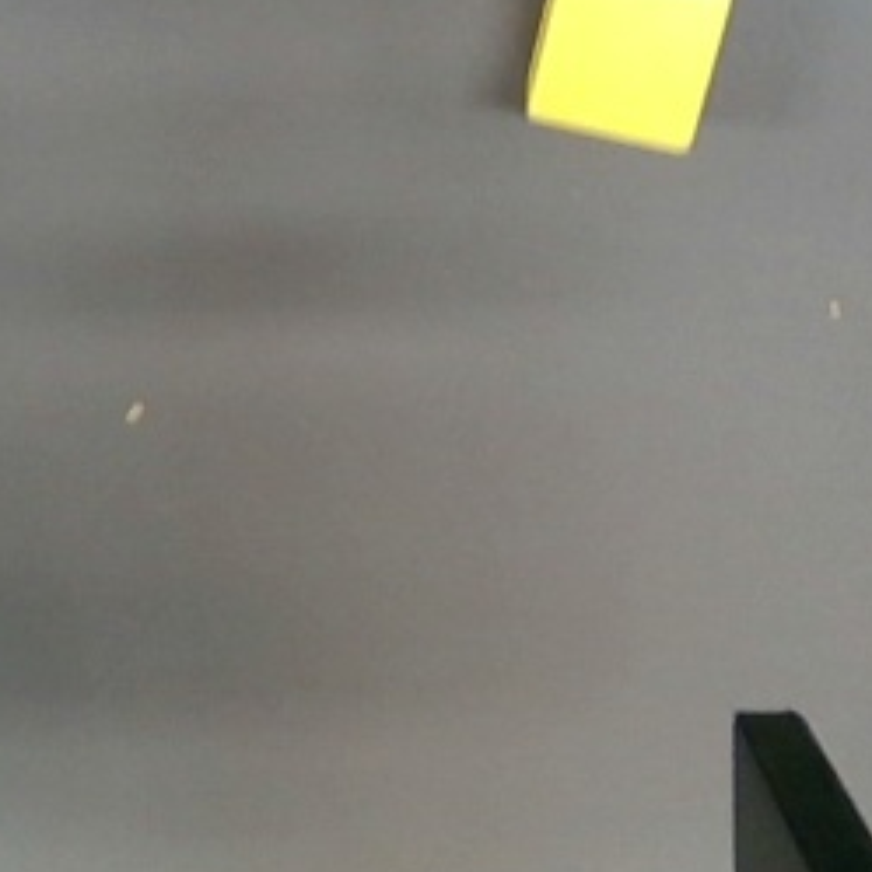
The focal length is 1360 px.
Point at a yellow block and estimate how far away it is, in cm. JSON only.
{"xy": [632, 22], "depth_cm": 39.0}
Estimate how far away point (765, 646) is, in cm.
49.5
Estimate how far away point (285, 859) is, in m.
0.540
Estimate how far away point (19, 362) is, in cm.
48.7
